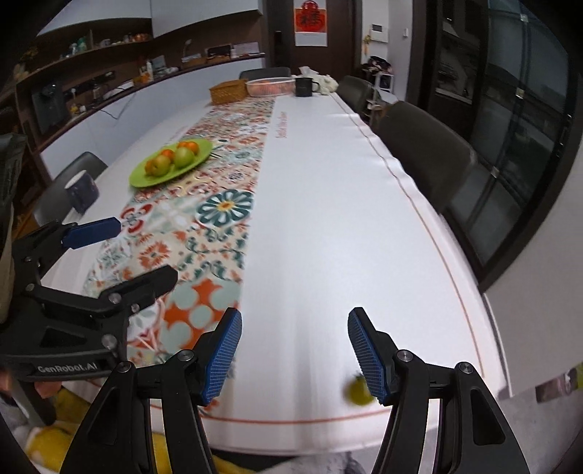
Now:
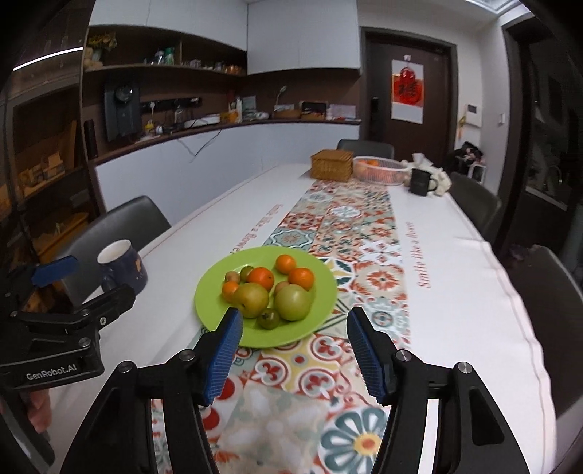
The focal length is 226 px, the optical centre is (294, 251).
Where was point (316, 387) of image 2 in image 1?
[197, 190]
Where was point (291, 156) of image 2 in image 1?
[203, 98]
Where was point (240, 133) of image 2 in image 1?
[153, 90]
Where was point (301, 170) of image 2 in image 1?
[205, 102]
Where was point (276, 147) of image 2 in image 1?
[188, 93]
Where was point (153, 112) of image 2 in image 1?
[74, 96]
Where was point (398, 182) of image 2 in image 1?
[287, 91]
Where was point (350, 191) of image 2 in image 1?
[242, 105]
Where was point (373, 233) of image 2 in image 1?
[250, 122]
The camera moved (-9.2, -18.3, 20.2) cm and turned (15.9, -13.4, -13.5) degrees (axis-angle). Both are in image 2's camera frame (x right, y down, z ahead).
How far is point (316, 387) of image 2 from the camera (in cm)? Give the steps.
Same point in image 1: (197, 190)
Lens distortion: too large to triangulate
Estimated depth ~ 22.2 cm
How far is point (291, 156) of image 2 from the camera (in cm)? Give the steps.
Same point in image 1: (203, 98)
Lens distortion: too large to triangulate
Estimated depth ~ 191.8 cm
